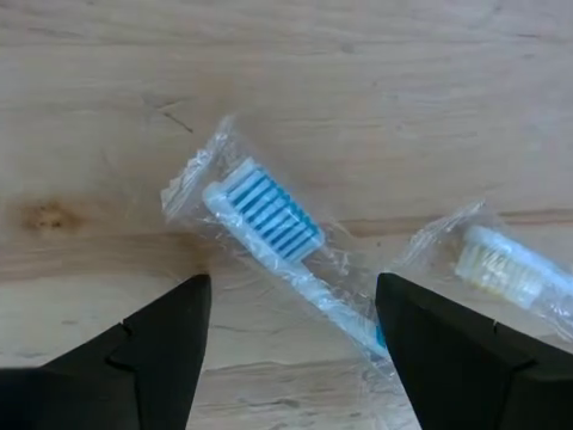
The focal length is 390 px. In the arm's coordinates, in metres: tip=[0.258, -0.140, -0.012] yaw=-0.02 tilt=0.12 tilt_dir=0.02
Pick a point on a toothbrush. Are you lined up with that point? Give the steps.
Toothbrush: at (247, 201)
Spot straight below the gripper: (290, 286)
Error right in the image: about -0.013 m
Error up in the image: about 0.027 m
Image right, in the arm's axes = (cos(yaw), sin(yaw)) = (cos(-0.02), sin(-0.02)) = (1.000, -0.020)
Image up, in the arm's axes = (-sin(yaw), cos(yaw)) = (0.020, 1.000)
Move = error right * image right + error up * image up = -0.013 * (1.000, -0.020) + 0.027 * (0.020, 1.000) = (-0.012, 0.027) m
New position = tip + move = (0.258, -0.140) + (-0.012, 0.027) = (0.246, -0.113) m
Distance to move = sqrt((-0.012)^2 + 0.027^2) = 0.030 m
Lined up (within 0.02 m)? 0.030 >= 0.02, so no
